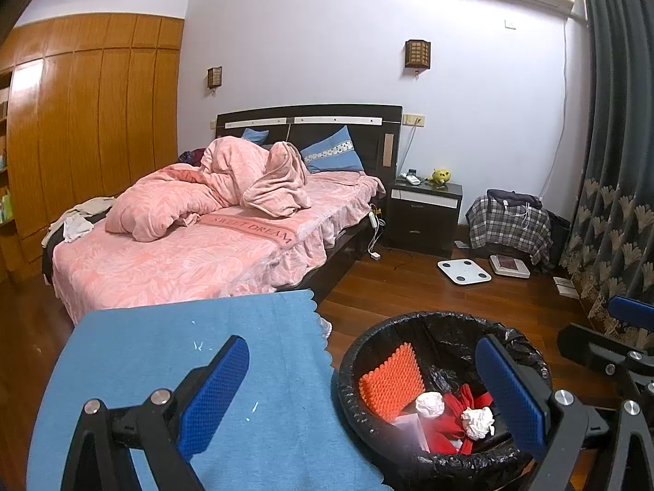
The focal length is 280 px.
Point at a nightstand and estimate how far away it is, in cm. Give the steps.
Location: (423, 214)
Endpoints: (387, 208), (457, 221)
Size in the image = √((457 − 387)² + (221 − 208)²) = 71 px
Real size ≈ 49.4 cm
Depth = focal length × real size / size in the image = 280 × 49.4 / 71 = 194.8 cm
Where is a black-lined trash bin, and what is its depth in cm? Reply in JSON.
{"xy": [425, 480], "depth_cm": 24.2}
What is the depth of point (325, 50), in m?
1.92
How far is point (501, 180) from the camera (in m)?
1.92
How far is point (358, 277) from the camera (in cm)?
167.1
